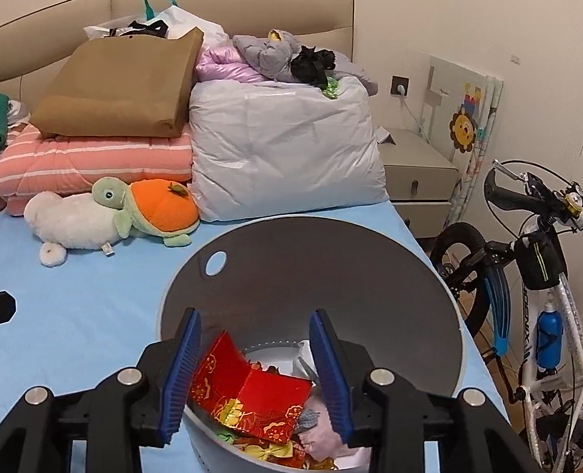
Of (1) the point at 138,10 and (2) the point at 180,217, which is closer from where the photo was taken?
(2) the point at 180,217

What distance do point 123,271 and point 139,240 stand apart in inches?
3.96

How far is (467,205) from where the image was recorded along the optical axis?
128.0 centimetres

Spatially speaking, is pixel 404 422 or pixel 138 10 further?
pixel 138 10

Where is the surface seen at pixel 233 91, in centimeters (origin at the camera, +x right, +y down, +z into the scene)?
(-12.4, -32.8, 66.1)

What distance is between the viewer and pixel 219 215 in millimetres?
705

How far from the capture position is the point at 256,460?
0.127 metres

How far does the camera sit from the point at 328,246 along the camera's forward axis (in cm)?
30.3

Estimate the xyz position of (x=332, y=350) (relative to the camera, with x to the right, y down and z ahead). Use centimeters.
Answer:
(1.4, 3.7, 9.8)

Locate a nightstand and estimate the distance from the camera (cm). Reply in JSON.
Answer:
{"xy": [415, 184], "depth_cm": 118.0}

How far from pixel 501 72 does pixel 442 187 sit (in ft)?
1.823

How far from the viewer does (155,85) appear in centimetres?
63.1

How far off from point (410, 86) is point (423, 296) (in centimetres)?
135.3

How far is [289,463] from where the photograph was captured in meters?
0.320

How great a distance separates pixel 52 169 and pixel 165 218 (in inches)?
13.47

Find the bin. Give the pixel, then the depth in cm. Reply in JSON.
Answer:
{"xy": [307, 277], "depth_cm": 32.7}

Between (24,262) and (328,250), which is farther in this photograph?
(24,262)

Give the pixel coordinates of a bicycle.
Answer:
[555, 298]

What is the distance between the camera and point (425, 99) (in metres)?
1.330

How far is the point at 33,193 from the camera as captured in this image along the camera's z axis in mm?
620
